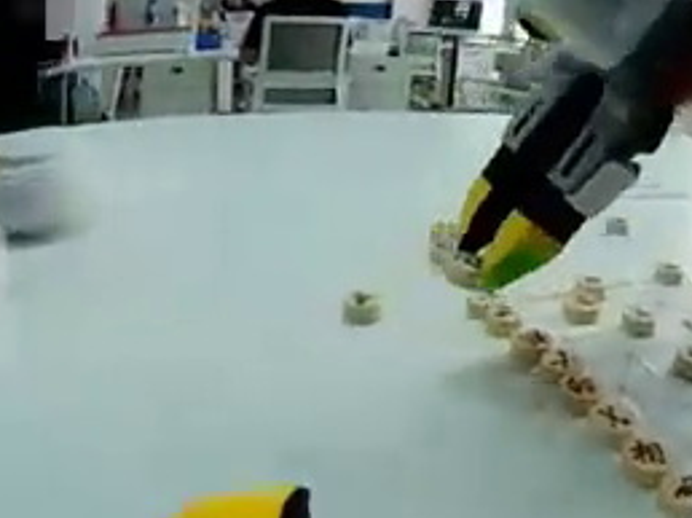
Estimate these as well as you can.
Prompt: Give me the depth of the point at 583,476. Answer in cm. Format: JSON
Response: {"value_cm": 23.9}

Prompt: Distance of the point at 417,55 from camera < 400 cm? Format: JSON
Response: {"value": true}

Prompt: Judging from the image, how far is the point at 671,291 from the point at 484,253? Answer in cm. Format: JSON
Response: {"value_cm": 22.3}

